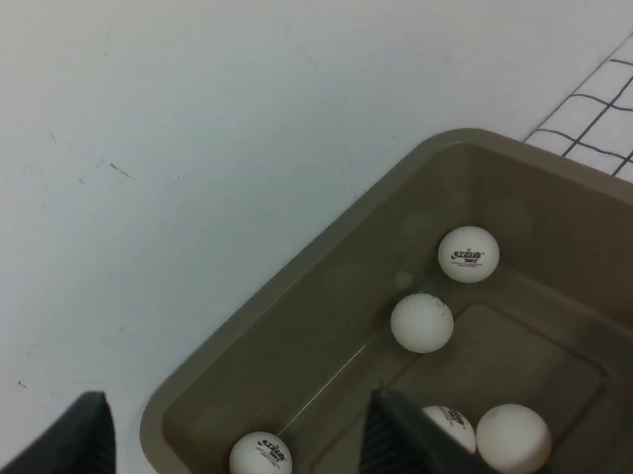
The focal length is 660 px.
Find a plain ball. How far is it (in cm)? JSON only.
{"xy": [420, 320], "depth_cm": 43.4}
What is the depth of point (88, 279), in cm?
33.3
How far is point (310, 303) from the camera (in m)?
0.426
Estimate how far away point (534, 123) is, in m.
0.530
